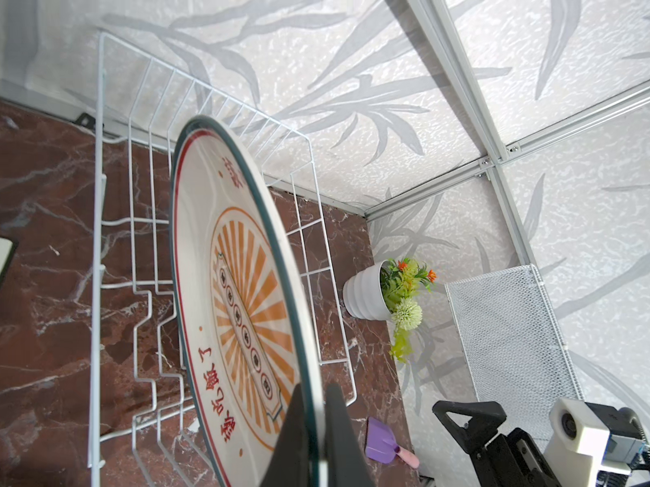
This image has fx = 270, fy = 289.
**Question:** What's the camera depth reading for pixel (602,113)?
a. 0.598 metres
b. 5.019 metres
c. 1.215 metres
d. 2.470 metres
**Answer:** a

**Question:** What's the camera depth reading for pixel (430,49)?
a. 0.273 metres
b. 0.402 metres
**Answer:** b

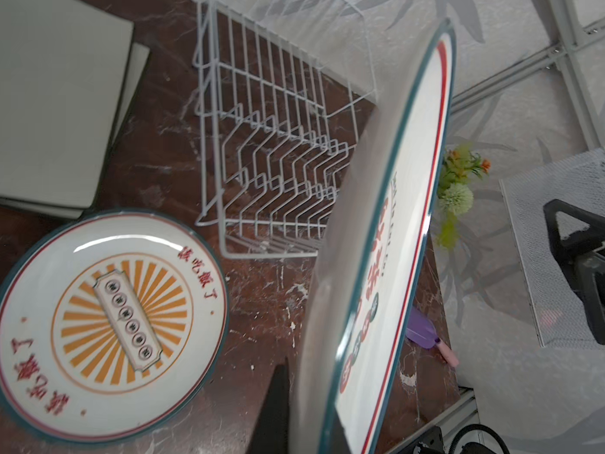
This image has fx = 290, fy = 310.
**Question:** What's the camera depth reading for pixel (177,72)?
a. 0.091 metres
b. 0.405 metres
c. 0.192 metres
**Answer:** b

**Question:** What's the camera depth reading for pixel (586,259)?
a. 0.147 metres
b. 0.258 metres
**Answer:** b

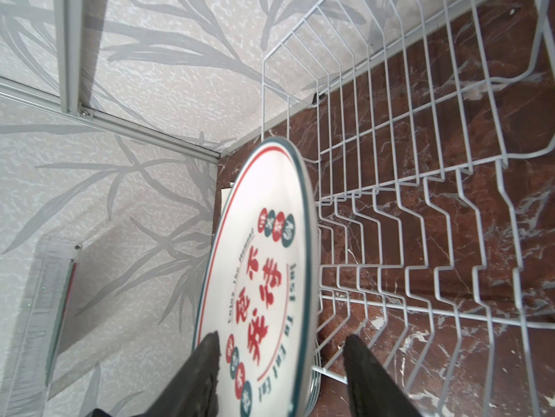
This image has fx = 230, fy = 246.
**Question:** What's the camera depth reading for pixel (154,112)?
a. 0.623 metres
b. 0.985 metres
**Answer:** a

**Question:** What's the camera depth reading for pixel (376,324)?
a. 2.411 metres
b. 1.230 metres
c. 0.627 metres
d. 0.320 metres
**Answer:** d

